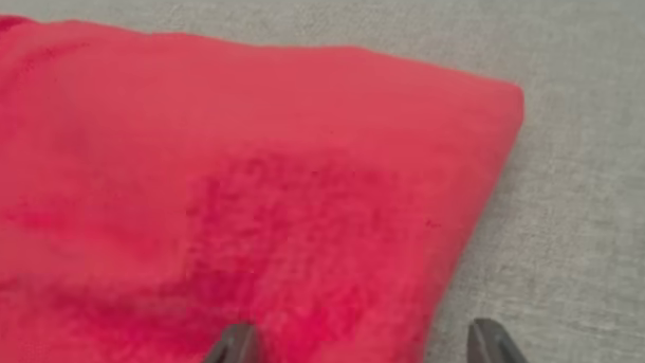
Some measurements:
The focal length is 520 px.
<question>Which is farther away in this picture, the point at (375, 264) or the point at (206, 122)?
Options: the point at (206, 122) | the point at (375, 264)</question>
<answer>the point at (206, 122)</answer>
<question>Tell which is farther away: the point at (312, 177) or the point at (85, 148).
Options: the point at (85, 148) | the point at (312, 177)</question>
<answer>the point at (85, 148)</answer>
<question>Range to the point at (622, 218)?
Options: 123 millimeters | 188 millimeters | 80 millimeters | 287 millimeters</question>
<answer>123 millimeters</answer>
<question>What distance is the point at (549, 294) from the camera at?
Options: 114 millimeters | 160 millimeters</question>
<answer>114 millimeters</answer>
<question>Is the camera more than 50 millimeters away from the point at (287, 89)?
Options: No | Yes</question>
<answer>Yes</answer>
